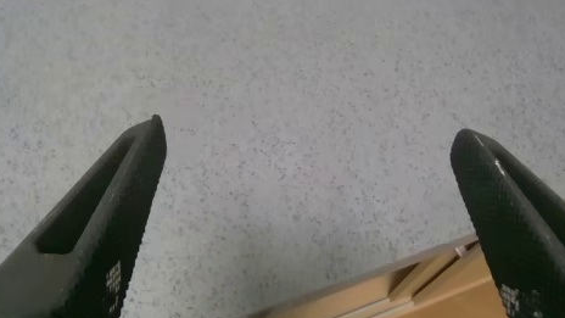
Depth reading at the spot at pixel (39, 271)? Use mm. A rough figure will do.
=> 70 millimeters
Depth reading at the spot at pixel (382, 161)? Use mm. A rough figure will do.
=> 428 millimeters
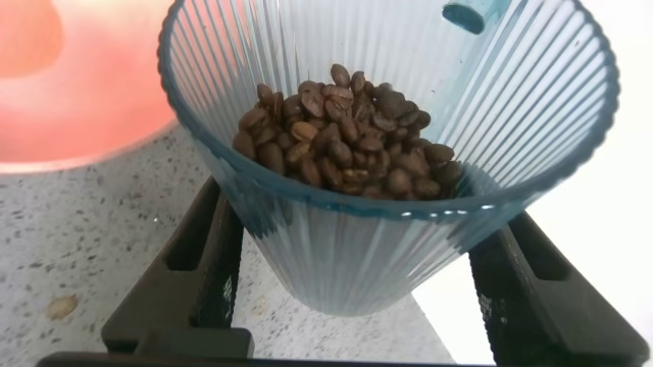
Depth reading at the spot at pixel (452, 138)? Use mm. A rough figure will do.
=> 128 millimeters
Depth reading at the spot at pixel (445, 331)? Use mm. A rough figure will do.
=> 464 millimeters
